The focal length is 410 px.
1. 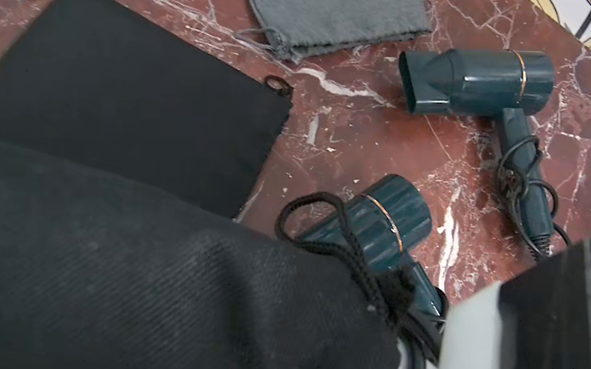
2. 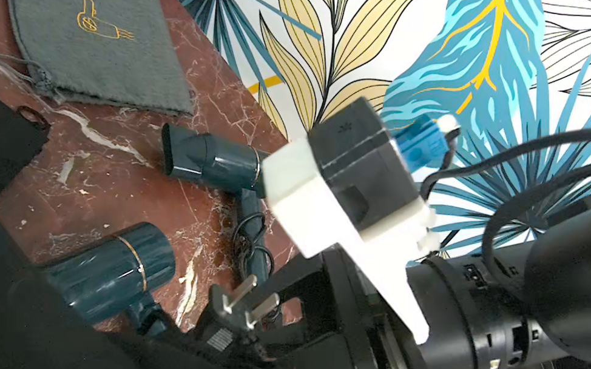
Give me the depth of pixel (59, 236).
0.411 m.
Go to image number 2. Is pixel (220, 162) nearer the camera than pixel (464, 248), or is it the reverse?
Pixel (220, 162).
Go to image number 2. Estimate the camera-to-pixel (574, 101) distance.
0.623 m.
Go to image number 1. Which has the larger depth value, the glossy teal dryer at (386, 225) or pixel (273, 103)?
Pixel (273, 103).
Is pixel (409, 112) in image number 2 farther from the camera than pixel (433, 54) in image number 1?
Yep.
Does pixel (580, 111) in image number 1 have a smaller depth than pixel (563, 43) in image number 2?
Yep.
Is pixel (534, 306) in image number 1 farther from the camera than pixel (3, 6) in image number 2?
Nope.
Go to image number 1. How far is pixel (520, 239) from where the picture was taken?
0.429 m.
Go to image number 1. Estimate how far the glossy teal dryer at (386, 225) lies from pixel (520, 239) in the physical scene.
0.195 m.
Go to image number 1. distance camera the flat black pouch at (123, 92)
0.396 m.
